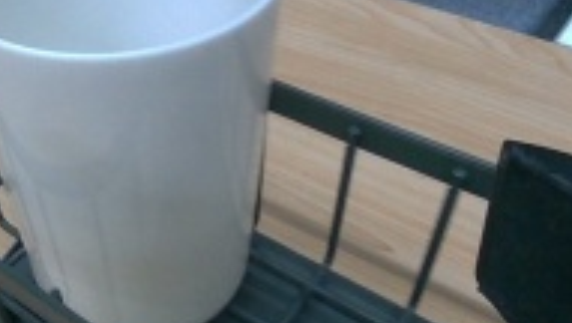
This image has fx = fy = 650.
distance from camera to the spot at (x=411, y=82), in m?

0.361 m.

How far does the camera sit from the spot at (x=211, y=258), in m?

0.163 m.

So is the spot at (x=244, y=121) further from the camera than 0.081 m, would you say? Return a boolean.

True

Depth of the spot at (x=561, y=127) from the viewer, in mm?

342 mm.

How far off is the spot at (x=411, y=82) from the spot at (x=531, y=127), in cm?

6.1 cm.

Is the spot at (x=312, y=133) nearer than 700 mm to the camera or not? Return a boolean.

True

